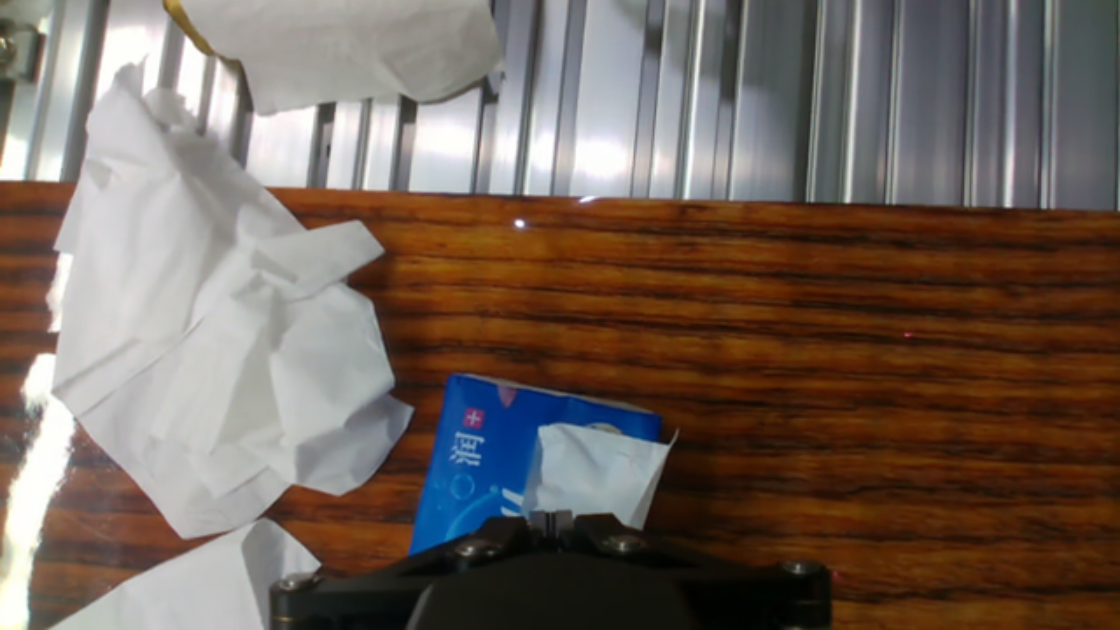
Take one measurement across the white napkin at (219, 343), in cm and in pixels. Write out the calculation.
True span ≈ 19.0 cm
Endpoints: (61, 232), (383, 458)
Span in pixels = √((383 - 61)² + (458 - 232)²) = 393 px
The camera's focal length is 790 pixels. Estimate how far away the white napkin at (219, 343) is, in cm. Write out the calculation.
Distance from the camera = focal length · true span / span in pixels = 790 · 19.0 / 393 = 38.2 cm
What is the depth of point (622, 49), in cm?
39.8
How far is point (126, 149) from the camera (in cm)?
34.9
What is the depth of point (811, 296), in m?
0.383
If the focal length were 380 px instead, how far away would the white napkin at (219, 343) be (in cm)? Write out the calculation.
Distance from the camera = focal length · true span / span in pixels = 380 · 19.0 / 393 = 18.4 cm
